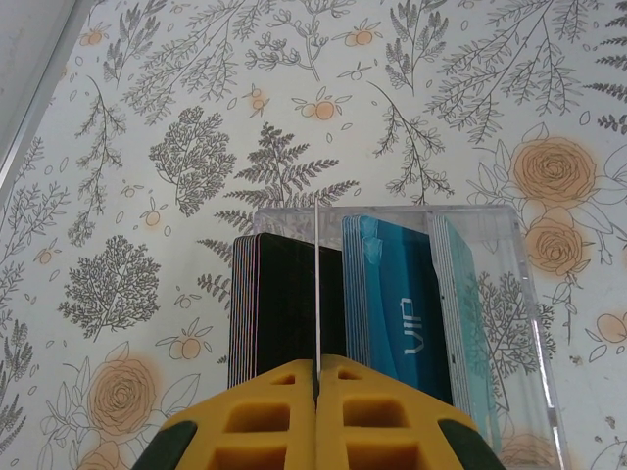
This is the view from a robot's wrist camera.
In this photo, of the spot at (462, 375) and the spot at (525, 97), the more distant one is the spot at (525, 97).
The vector from the spot at (209, 295) to the spot at (525, 97) has a length of 207 mm.
The direct distance between the spot at (36, 70) and the spot at (203, 333) works out to 285 mm.
Of the spot at (569, 383) and the spot at (330, 436), the shallower in depth is the spot at (330, 436).
The camera sees the spot at (203, 333) at a depth of 203 mm.
